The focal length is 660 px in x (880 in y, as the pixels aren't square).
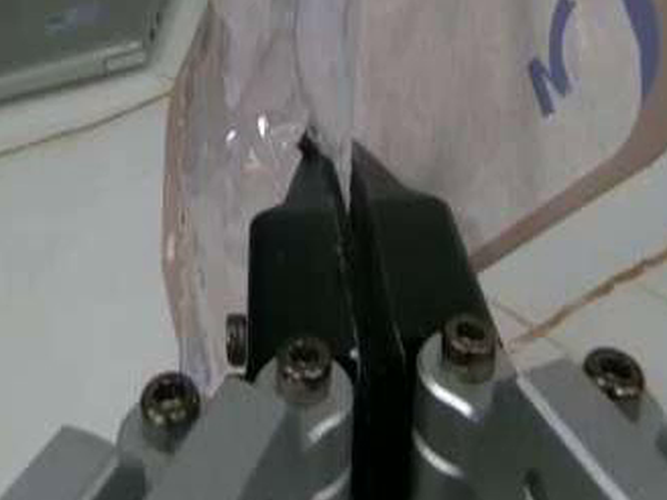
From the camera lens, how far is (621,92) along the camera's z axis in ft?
0.40

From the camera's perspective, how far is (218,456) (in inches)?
2.91

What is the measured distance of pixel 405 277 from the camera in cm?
10.7

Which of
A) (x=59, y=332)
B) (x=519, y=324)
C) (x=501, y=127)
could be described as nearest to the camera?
(x=501, y=127)

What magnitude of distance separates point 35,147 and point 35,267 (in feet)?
0.39

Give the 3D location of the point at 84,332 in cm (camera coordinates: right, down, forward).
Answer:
(-14.2, 3.5, 36.4)

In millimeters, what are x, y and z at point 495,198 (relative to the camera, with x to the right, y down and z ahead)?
(33, -8, 139)

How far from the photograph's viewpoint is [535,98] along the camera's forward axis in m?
0.13

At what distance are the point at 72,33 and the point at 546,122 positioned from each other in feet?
1.72

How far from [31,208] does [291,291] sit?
402 mm

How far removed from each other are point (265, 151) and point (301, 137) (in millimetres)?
11

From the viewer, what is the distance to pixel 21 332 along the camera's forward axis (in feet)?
1.23

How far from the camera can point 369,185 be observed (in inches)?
5.05

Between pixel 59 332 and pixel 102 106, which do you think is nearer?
pixel 59 332

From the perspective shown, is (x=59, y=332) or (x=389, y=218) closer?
(x=389, y=218)

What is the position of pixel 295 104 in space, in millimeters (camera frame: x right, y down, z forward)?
(-9, -25, 148)

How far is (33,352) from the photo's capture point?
36.4cm

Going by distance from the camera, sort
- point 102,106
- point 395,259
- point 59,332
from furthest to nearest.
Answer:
point 102,106, point 59,332, point 395,259

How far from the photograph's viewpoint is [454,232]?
118mm

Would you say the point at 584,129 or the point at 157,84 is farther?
the point at 157,84

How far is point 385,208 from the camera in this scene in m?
0.12

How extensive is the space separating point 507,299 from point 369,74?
0.19 metres
